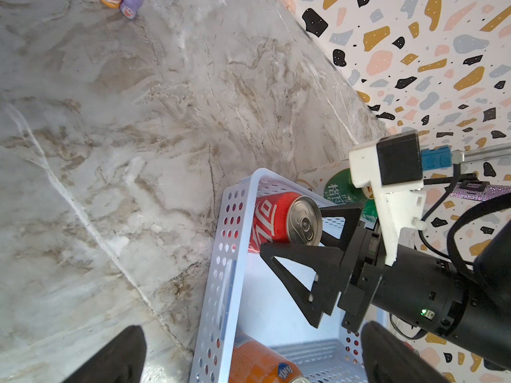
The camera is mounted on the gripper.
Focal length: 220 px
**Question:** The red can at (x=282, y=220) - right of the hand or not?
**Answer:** Yes.

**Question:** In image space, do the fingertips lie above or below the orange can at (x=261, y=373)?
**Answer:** Above.

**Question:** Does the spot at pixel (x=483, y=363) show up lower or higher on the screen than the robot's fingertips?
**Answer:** Lower.

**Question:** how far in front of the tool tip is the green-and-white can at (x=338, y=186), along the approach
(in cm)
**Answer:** 23.5

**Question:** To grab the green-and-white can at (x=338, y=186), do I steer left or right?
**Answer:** right

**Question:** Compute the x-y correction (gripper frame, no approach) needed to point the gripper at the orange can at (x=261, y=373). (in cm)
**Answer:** 0.8 to the right, 13.7 down

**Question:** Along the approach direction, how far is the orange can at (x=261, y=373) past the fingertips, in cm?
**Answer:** 6.0

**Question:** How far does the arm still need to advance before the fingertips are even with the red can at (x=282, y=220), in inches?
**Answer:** 4.7

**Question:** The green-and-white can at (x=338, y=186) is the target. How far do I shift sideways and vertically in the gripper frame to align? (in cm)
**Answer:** 12.2 to the right, 3.1 down

